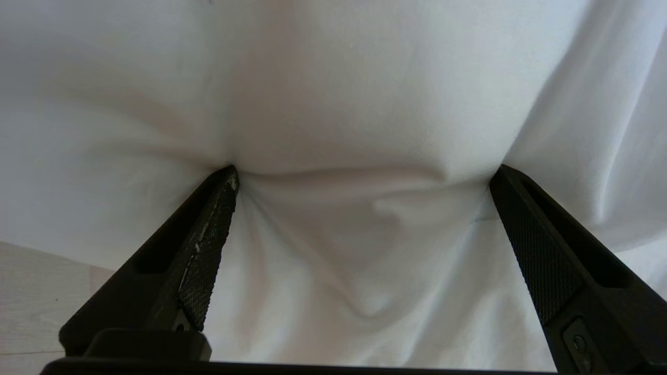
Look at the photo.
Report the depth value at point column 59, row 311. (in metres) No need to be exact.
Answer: 0.53 m.
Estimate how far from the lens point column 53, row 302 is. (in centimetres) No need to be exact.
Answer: 52 cm.
